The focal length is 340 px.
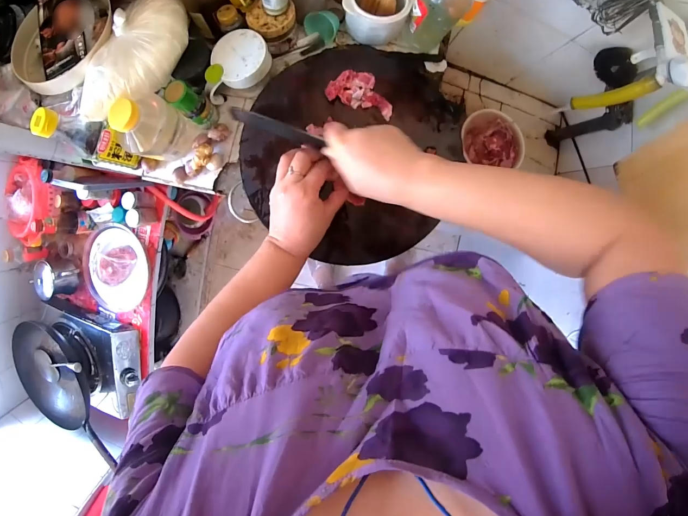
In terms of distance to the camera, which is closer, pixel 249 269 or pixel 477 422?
pixel 477 422

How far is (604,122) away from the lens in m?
0.543

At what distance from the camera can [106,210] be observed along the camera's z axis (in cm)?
67.2

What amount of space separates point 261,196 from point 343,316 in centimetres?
24.5

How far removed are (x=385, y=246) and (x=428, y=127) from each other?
62.7 cm

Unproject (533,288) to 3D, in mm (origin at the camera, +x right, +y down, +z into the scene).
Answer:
(557, 98, 876)

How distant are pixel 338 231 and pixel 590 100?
1.441 ft

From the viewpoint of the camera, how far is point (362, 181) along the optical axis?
0.348 meters

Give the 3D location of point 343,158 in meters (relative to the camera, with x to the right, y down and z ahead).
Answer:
(-0.001, -0.107, 0.350)

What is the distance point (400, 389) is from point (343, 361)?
0.045m

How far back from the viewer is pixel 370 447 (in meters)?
0.163

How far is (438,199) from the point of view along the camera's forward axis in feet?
1.019

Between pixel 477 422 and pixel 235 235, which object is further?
pixel 235 235

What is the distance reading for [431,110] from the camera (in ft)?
2.843

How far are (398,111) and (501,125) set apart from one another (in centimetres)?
33.8

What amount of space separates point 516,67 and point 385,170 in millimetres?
609

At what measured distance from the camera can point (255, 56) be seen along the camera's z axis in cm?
36.9

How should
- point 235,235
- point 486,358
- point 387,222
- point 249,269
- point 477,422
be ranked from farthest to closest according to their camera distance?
point 235,235 → point 387,222 → point 249,269 → point 486,358 → point 477,422

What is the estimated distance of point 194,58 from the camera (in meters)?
0.359

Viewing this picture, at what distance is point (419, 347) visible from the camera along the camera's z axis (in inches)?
8.34

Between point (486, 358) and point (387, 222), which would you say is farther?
point (387, 222)

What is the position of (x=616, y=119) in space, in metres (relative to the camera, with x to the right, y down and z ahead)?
(0.592, -0.289, 0.498)

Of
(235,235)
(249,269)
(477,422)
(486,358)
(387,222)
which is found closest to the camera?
(477,422)
